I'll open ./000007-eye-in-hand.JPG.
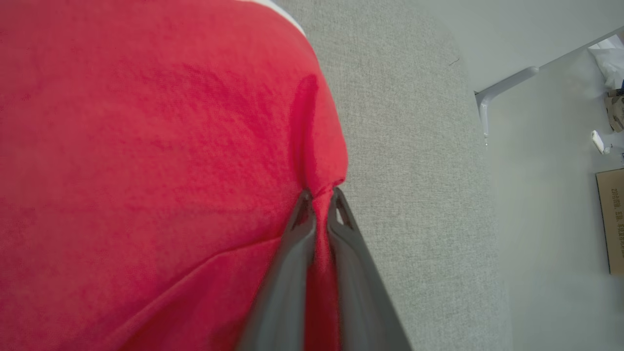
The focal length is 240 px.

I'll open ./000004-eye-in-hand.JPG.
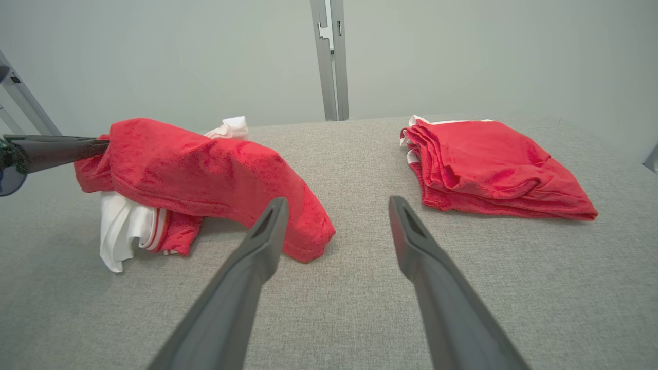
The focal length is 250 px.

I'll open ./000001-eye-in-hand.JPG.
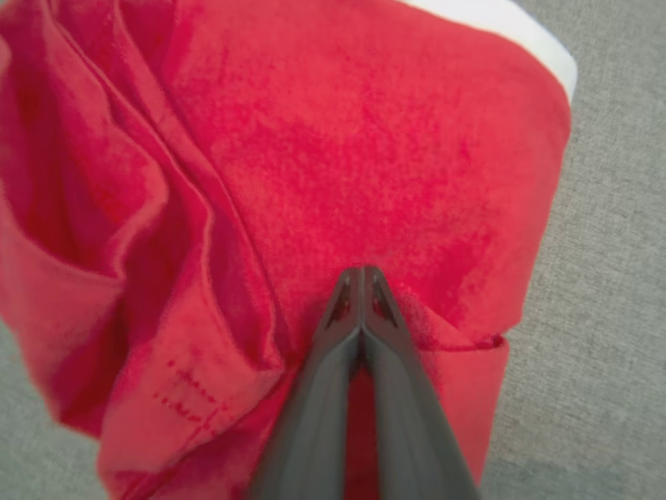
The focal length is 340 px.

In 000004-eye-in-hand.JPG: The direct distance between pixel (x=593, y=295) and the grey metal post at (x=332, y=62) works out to 698 mm.
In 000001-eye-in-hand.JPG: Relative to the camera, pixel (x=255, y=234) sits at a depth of 122 mm.
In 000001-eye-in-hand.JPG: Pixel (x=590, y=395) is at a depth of 108 mm.
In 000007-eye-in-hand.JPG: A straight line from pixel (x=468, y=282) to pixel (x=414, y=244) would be 68 mm long.
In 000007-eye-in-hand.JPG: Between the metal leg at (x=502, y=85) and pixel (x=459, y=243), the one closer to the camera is pixel (x=459, y=243).
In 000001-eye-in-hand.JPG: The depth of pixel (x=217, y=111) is 130 mm.
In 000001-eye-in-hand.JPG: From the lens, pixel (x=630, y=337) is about 111 mm away.
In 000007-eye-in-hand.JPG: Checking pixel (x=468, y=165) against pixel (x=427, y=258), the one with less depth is pixel (x=427, y=258).
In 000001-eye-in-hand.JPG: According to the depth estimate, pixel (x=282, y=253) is 120 mm from the camera.
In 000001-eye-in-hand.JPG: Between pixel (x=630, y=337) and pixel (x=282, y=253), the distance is 123 mm.
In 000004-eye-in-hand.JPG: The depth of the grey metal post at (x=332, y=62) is 703 mm.
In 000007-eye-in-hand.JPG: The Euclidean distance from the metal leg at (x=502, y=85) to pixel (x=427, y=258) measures 828 mm.
